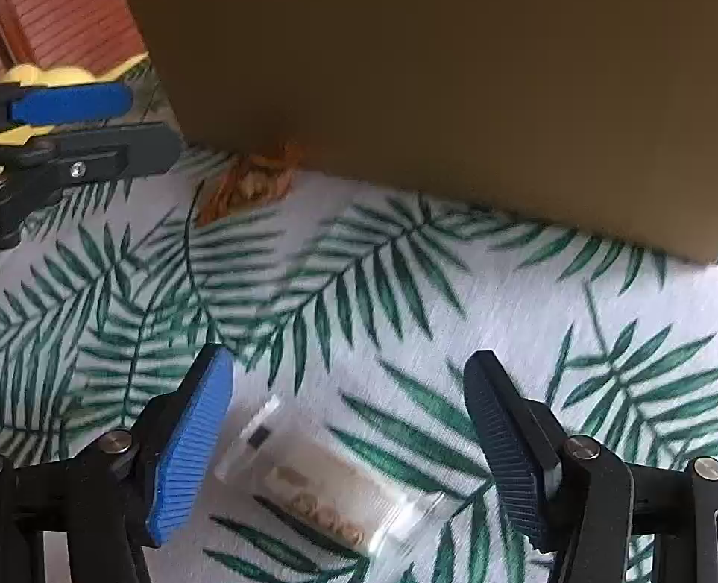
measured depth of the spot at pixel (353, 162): 21 centimeters
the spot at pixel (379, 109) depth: 18 centimeters
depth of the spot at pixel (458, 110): 16 centimeters
